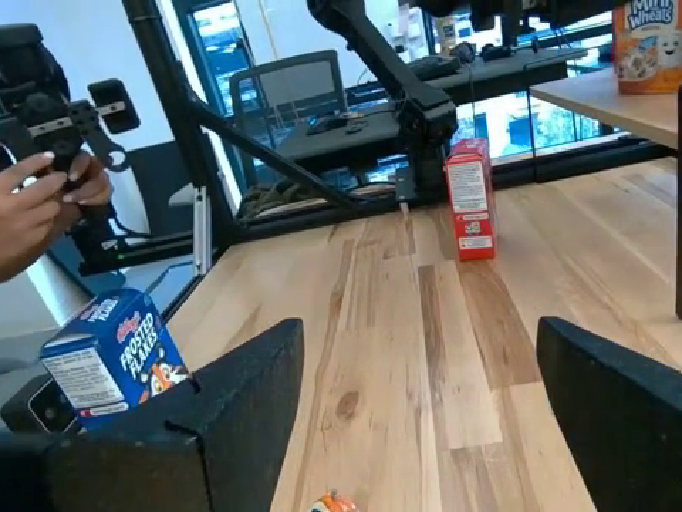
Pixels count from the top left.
the spot at pixel x=303, y=482 camera depth (millimetres) = 307
nearer of the spot at pixel x=503, y=307 and the spot at pixel x=330, y=245 = spot at pixel x=503, y=307
farther from lens, the spot at pixel x=445, y=361 or the spot at pixel x=503, y=94 = spot at pixel x=503, y=94
